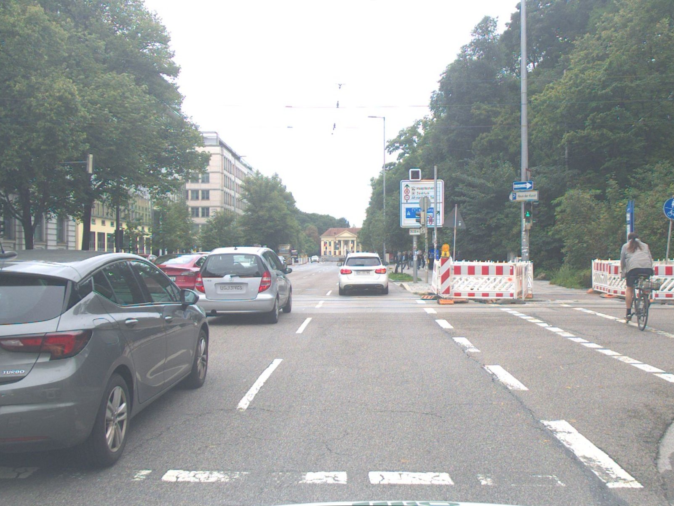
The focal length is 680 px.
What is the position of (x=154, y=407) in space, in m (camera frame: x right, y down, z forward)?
(-1.52, 1.22, 5.76)

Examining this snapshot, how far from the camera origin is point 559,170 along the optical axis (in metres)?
39.7

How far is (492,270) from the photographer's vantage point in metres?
19.4

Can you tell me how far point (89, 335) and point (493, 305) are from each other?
15518mm

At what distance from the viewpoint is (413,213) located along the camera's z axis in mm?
36491

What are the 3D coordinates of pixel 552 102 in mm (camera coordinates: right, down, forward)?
(11516, -7653, 35852)

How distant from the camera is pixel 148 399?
18.4 feet

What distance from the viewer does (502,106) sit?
162 ft

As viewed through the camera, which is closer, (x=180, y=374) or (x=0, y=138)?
(x=180, y=374)

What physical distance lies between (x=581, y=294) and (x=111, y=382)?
2067 cm

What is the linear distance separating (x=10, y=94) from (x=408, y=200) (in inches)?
760

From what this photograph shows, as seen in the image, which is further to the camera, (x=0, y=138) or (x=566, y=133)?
(x=566, y=133)

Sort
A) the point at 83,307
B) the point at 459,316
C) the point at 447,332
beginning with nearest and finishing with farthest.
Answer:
the point at 83,307, the point at 447,332, the point at 459,316

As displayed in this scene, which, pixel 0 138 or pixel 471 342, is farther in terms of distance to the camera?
pixel 0 138

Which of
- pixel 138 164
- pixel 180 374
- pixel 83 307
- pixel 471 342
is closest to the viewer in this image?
pixel 83 307

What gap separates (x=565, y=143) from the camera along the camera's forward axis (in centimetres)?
3418

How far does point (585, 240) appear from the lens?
2802cm

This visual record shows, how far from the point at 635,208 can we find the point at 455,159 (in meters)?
22.9

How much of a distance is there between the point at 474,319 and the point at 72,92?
65.9 feet

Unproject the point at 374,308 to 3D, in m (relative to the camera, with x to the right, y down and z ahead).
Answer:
(1.02, 1.43, 18.46)

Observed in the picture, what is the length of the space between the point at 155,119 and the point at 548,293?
27821 mm

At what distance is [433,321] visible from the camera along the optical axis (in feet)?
48.8

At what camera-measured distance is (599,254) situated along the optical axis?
27.5 metres
